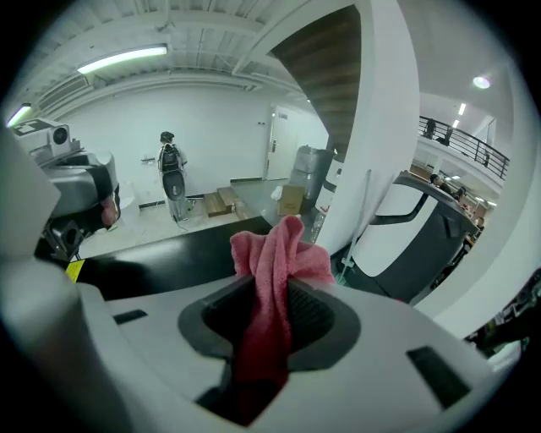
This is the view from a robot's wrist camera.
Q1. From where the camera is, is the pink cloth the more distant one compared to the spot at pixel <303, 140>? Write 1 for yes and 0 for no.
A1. 0

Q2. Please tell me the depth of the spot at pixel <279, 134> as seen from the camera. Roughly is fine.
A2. 11 ft.

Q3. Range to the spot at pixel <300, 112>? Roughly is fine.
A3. 10 ft.

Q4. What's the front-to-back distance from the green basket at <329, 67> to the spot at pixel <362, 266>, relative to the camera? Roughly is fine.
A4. This image doesn't seem to have a green basket in it.

